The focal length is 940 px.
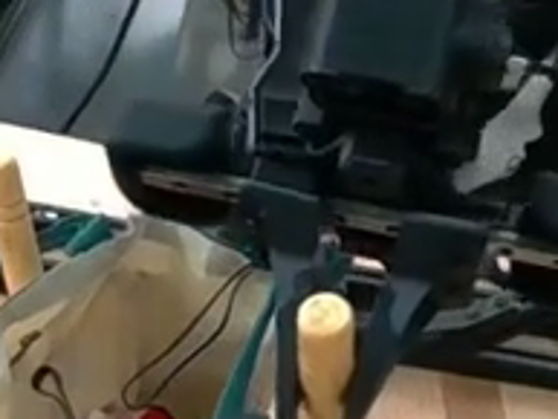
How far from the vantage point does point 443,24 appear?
0.936ft

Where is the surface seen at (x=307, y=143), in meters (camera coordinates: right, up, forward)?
(0.011, 0.022, 0.332)

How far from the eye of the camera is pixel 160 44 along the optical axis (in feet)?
8.51

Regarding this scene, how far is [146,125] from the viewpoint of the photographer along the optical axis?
0.33 m

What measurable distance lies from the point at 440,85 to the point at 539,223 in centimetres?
6.3

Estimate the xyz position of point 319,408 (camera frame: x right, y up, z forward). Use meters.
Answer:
(0.013, -0.065, 0.301)

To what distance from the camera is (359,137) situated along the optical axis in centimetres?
32.6

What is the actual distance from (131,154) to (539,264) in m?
0.15

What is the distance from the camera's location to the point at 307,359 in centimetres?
28.3

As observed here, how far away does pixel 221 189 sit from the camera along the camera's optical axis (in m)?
0.35

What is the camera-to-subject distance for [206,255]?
0.39 m

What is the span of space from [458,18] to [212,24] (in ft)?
8.27

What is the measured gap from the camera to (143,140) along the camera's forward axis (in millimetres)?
330

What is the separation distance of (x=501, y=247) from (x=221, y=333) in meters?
0.13

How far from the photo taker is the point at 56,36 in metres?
2.48

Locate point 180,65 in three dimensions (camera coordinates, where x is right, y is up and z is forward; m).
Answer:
(-0.251, 0.371, 2.534)
